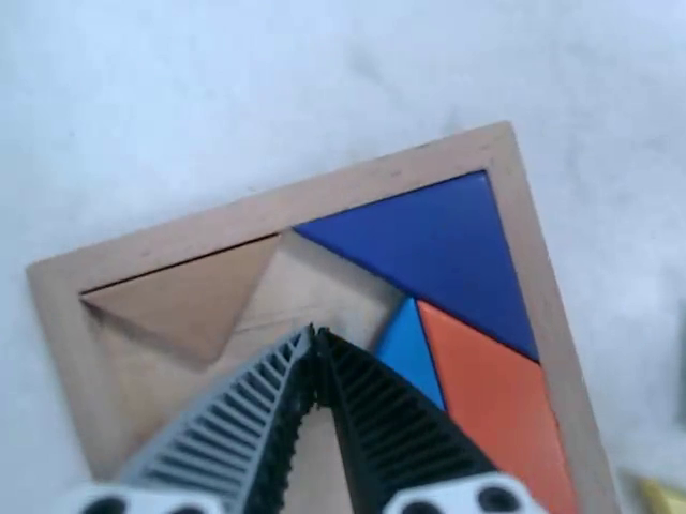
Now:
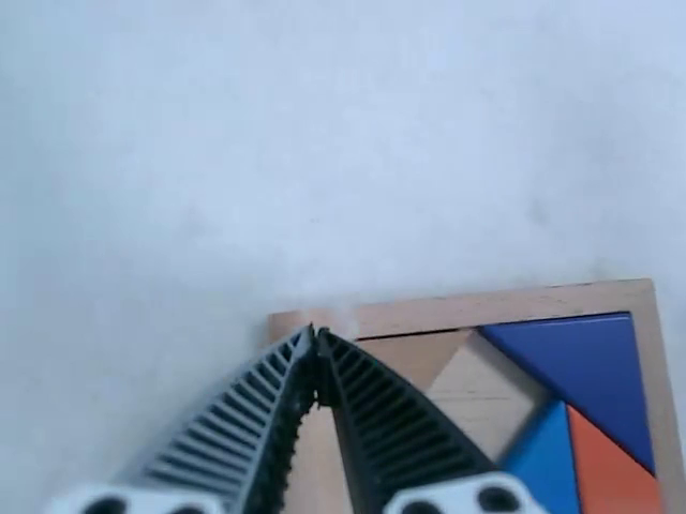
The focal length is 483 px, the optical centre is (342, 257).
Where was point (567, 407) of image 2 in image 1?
[418, 303]
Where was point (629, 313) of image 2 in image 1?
[485, 172]
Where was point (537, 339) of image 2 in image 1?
[368, 229]
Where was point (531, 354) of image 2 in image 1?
[362, 249]
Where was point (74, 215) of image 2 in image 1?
out of view
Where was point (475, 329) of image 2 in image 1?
[289, 231]
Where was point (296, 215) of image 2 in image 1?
[42, 132]
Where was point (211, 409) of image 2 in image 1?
on the gripper
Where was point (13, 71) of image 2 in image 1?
out of view
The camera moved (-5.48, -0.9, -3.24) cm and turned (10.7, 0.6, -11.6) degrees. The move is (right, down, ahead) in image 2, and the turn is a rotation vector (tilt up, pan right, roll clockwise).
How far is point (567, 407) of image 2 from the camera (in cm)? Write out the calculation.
Match in image 1: (418, 303)
Lens distortion: small
Corrected for the turn = (418, 303) rotated by (-10.7, -0.6, 11.6) degrees = (395, 411)
Parallax in x = 395 − 567 = -172 px
Pixels from centre = 395 − 342 = 53 px
Depth = (focal length × move right − pixels from centre × move ahead) ÷ parallax = (483 × (-5.48) − 53 × (-3.24)) ÷ (-172) = (-2646.84 − (-171.72)) ÷ (-172) = -2475.12 ÷ (-172) = 14.4 cm
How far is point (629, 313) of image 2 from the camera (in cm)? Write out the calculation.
Match in image 1: (485, 172)
Lens distortion: small
Corrected for the turn = (485, 172) rotated by (-10.7, -0.6, 11.6) degrees = (483, 292)
Parallax in x = 483 − 629 = -146 px
Pixels from centre = 483 − 342 = 141 px
Depth = (focal length × move right − pixels from centre × move ahead) ÷ parallax = (483 × (-5.48) − 141 × (-3.24)) ÷ (-146) = (-2646.84 − (-456.84)) ÷ (-146) = -2190 ÷ (-146) = 15.0 cm
